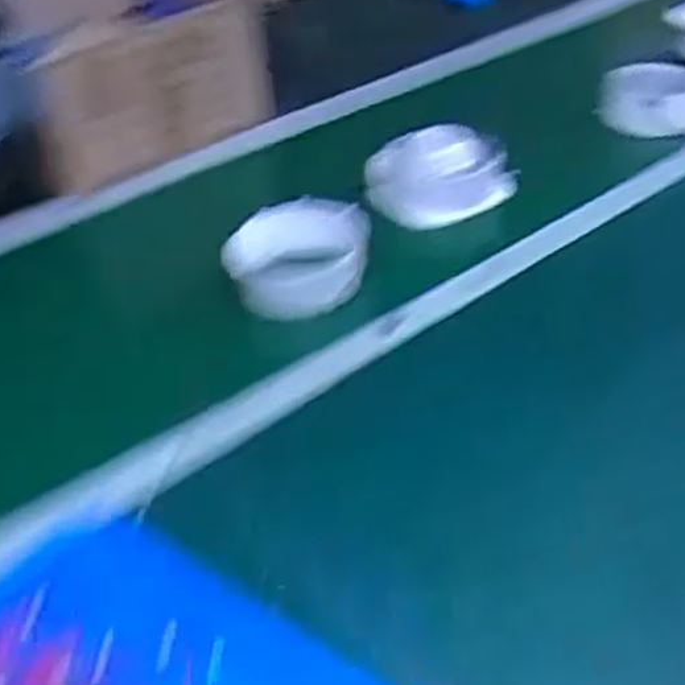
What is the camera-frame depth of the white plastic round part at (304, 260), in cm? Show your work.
Edge pixels: (221, 259), (367, 259)
True span parallel to the image plane ~ 15.1 cm
Span in pixels = 367 - 221 = 146 px
Focal length ~ 950 px
Depth = focal length * true span / span in pixels = 950 * 15.1 / 146 = 98.3 cm
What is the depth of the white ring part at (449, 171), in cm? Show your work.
Edge pixels: (364, 178), (516, 178)
True span parallel to the image plane ~ 17.2 cm
Span in pixels = 516 - 364 = 152 px
Depth = focal length * true span / span in pixels = 950 * 17.2 / 152 = 107.5 cm
